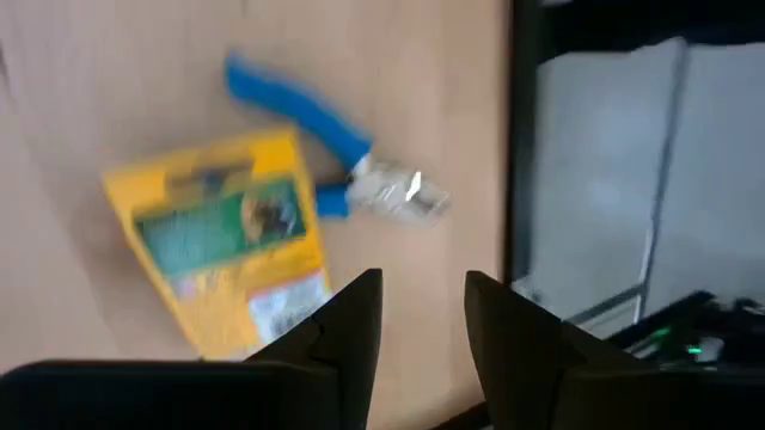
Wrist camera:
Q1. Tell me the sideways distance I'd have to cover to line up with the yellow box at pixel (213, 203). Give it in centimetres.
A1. For the yellow box at pixel (213, 203): 8 centimetres to the left.

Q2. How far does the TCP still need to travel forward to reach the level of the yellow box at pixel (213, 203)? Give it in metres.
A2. About 0.05 metres along the axis.

